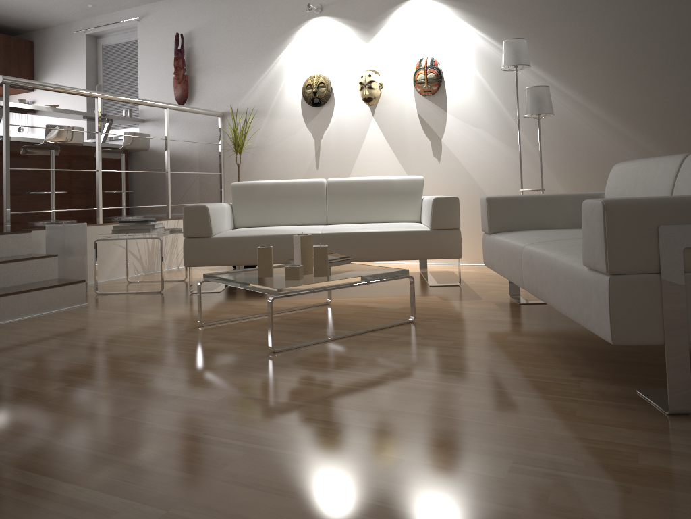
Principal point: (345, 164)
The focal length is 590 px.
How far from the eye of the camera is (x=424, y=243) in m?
3.71

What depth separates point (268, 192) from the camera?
4414mm

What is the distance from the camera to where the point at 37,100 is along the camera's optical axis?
7.40 metres

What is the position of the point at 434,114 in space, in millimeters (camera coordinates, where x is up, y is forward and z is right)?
(426, 5019, 759)

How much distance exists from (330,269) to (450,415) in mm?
1328

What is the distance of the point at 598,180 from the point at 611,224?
10.0ft

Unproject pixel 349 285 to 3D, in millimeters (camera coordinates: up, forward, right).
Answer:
(-527, 2586, 19)

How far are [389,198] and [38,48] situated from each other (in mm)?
5462

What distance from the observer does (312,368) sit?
2109mm

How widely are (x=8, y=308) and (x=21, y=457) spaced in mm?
1986

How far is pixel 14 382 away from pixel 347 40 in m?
4.03

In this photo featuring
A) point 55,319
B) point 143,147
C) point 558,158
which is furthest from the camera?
point 143,147

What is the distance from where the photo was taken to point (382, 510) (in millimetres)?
1152

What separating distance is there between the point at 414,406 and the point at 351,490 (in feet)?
1.67

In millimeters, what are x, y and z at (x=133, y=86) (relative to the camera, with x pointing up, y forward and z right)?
(910, 6847, -2459)

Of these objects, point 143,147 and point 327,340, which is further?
point 143,147

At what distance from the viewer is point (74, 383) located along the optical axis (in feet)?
6.67

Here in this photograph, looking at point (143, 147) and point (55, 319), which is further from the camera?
point (143, 147)

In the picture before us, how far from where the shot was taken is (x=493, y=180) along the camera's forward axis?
478 centimetres

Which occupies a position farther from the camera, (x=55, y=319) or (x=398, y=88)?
(x=398, y=88)

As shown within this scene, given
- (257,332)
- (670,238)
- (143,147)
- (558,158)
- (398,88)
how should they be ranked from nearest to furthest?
(670,238) < (257,332) < (558,158) < (398,88) < (143,147)

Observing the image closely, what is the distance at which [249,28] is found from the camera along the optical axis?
593cm

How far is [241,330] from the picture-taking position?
2.76 metres
